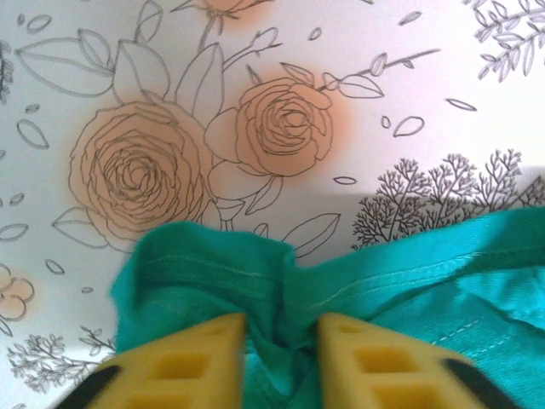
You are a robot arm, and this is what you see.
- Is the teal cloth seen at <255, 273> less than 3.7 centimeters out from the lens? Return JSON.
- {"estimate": false}
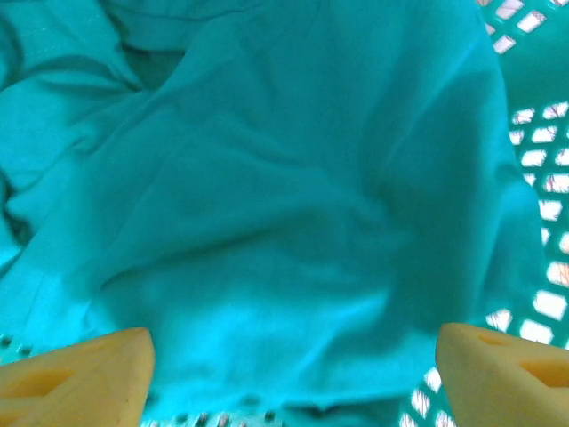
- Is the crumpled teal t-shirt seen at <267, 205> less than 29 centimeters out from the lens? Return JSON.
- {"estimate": true}
